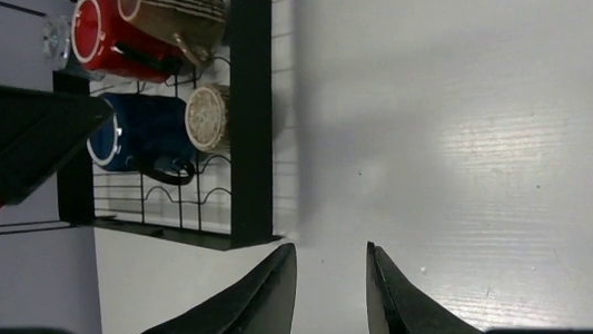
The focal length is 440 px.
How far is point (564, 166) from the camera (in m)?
0.292
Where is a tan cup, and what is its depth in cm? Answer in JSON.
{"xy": [181, 13], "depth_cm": 41.8}
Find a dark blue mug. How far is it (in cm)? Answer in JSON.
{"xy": [144, 139], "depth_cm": 44.4}
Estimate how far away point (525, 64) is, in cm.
30.3
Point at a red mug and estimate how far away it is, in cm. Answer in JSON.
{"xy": [111, 47], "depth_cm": 44.6}
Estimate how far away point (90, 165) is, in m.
0.661
